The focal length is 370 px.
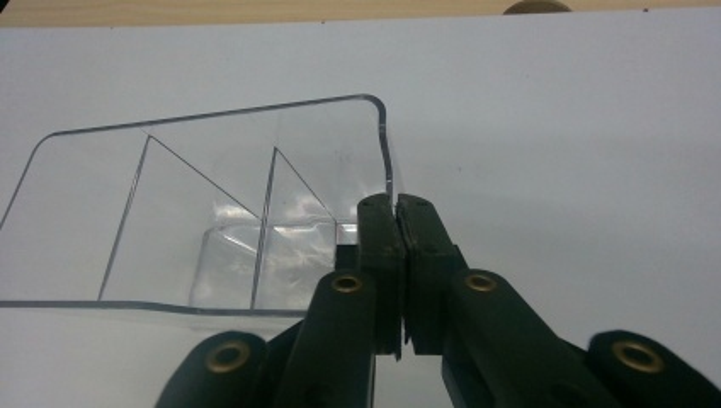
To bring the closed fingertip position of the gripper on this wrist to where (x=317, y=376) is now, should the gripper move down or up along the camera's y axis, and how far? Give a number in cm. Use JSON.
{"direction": "down", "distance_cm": 1.8}

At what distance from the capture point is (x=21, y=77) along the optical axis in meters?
0.326

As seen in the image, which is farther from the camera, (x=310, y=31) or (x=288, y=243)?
(x=310, y=31)

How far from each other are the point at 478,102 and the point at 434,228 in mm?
154

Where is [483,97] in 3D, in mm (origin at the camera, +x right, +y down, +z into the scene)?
(74, -63, 219)

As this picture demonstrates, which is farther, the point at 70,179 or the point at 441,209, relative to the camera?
the point at 70,179

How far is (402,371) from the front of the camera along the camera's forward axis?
0.178m

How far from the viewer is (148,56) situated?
0.300 metres

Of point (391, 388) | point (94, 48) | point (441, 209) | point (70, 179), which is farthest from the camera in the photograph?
point (94, 48)

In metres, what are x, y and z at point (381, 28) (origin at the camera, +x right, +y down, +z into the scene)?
(0.015, -0.121, 0.255)

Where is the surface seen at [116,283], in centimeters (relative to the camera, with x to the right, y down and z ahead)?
(-15.2, 5.0, 22.9)

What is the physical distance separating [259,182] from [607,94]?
0.208 meters

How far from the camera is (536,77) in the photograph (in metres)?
0.215

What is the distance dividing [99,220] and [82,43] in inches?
7.25

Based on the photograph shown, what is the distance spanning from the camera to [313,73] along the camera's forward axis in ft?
0.837

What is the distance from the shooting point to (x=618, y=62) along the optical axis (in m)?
0.207

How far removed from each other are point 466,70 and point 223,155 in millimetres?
166

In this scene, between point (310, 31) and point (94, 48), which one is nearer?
point (310, 31)

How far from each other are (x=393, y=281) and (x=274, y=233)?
146 millimetres

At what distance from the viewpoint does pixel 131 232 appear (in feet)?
0.791

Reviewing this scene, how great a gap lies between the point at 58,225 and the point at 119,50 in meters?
0.156

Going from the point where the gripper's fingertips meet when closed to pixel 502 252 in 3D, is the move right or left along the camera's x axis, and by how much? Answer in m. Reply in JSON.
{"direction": "right", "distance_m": 0.064}

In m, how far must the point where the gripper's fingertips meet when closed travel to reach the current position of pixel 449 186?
0.103

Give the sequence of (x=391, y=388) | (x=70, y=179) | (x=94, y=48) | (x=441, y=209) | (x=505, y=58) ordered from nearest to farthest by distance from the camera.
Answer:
(x=391, y=388), (x=441, y=209), (x=505, y=58), (x=70, y=179), (x=94, y=48)

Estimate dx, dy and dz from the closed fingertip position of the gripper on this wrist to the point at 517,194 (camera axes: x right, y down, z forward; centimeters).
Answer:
(7.5, -1.1, 8.3)

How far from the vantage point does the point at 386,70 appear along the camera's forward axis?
9.51 inches

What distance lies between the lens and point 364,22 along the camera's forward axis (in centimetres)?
26.1
